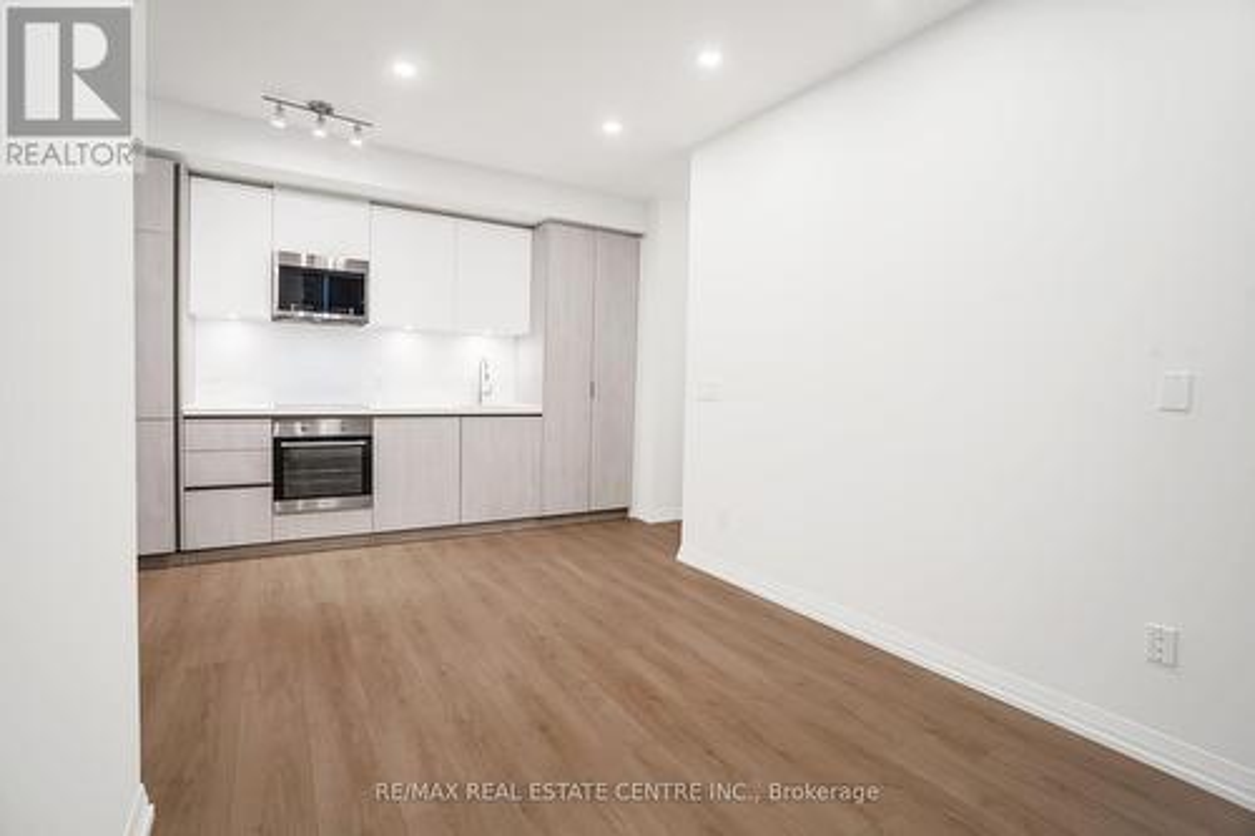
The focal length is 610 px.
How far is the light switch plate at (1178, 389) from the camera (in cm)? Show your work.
Edge pixels: (1175, 371), (1175, 413)
True size ≈ 13.7 cm
Size in the image = 413 - 371 = 42 px
Distance from the camera = focal length × true size / size in the image = 610 × 13.7 / 42 = 199.0 cm
